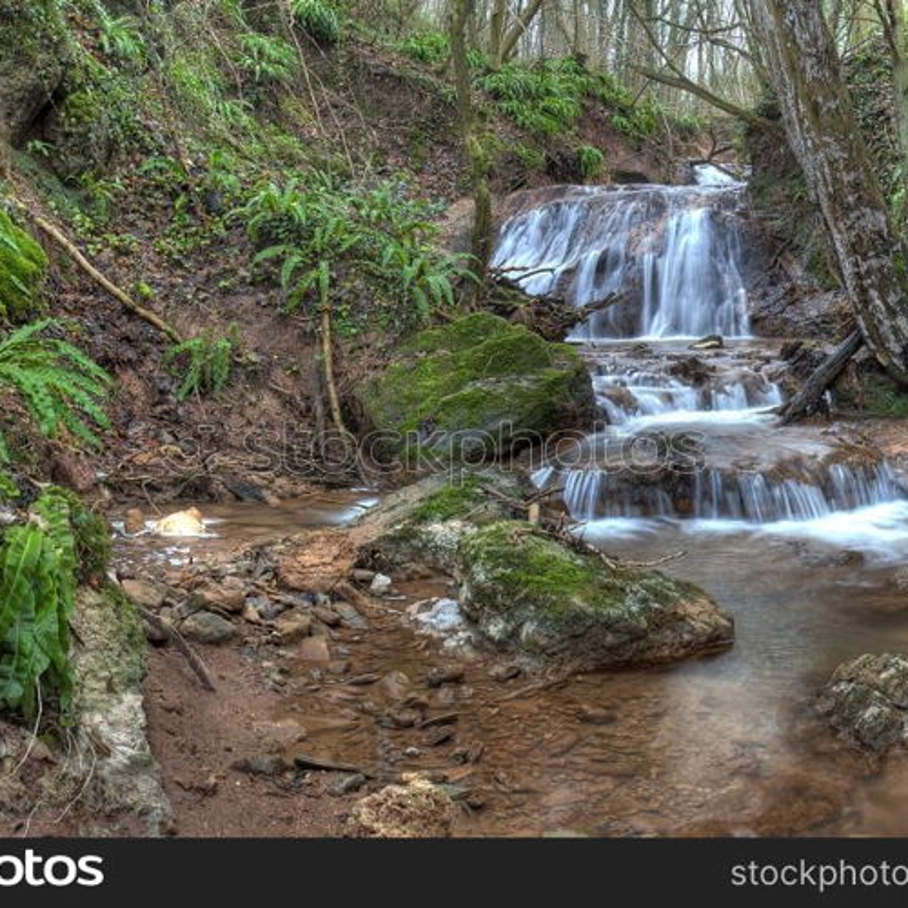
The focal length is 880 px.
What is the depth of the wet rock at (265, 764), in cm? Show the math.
Edge pixels: (231, 764), (291, 764)
Physical span ~ 22.5 cm
Apparent span = 291 - 231 = 60 px
Distance from the camera = focal length * physical span / apparent span = 880 * 22.5 / 60 = 330.0 cm
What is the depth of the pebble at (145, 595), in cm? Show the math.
Edge pixels: (120, 583), (165, 598)
Physical span ~ 23.6 cm
Apparent span = sqrt((165 - 120)**2 + (598 - 583)**2) = 47 px
Distance from the camera = focal length * physical span / apparent span = 880 * 23.6 / 47 = 441.9 cm
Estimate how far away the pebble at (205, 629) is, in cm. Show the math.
Edge pixels: (181, 622), (238, 636)
Physical span ~ 28.5 cm
Apparent span = sqrt((238 - 181)**2 + (636 - 622)**2) = 59 px
Distance from the camera = focal length * physical span / apparent span = 880 * 28.5 / 59 = 425.1 cm
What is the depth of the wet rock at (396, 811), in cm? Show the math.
Edge pixels: (349, 811), (457, 809)
Physical span ~ 37.5 cm
Apparent span = sqrt((457 - 349)**2 + (811 - 809)**2) = 108 px
Distance from the camera = focal length * physical span / apparent span = 880 * 37.5 / 108 = 305.6 cm
